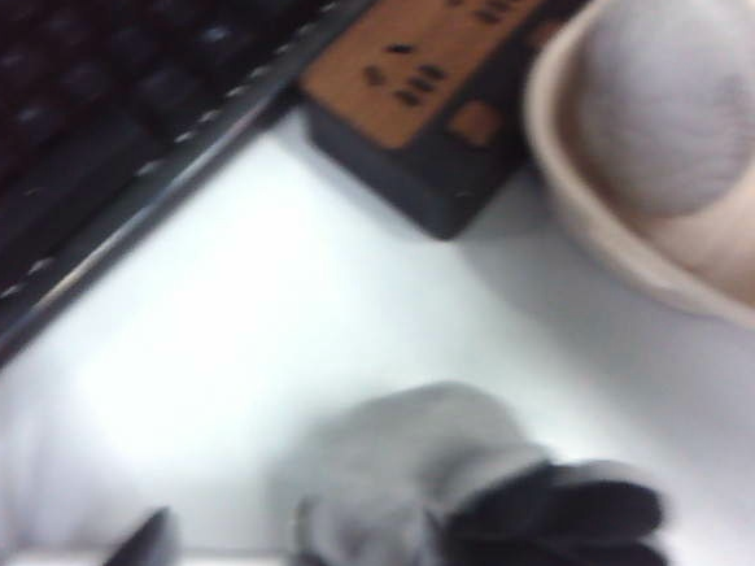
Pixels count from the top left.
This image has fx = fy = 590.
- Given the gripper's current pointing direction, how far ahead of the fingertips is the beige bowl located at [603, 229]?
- 8 cm
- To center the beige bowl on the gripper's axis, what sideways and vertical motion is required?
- Right: 8 cm, then up: 1 cm
